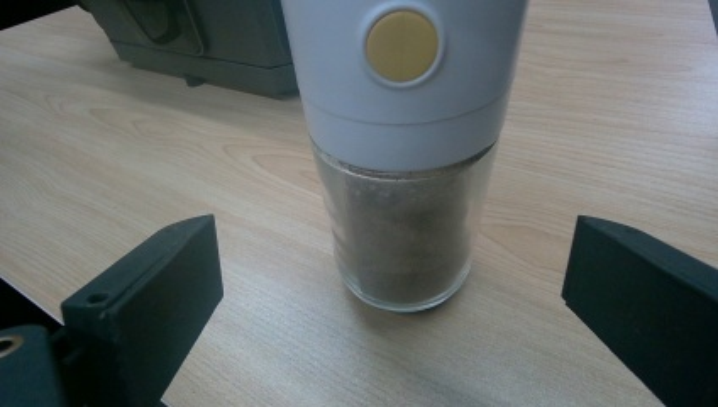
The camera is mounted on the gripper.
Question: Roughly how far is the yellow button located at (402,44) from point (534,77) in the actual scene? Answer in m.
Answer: 0.236m.

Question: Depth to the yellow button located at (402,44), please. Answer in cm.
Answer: 6.5cm.

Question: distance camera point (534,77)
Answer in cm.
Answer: 26.0cm.

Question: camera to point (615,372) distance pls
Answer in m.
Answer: 0.119m.

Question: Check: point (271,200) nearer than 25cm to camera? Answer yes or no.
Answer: Yes.

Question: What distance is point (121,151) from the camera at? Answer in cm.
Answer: 24.3cm.

